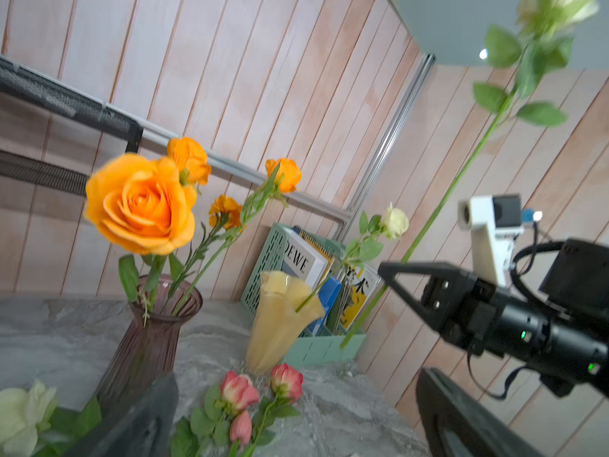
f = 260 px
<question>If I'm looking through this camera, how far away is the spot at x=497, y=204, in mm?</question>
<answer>Approx. 252 millimetres</answer>
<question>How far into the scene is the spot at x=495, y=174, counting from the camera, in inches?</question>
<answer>Approx. 27.5 inches</answer>
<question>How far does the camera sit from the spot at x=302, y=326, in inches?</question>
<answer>Approx. 19.2 inches</answer>
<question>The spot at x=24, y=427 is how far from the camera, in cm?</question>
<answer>Approx. 28.8 centimetres</answer>
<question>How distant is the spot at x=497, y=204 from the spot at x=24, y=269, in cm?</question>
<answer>Approx. 79.6 centimetres</answer>
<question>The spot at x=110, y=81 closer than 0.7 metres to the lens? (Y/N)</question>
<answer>Y</answer>
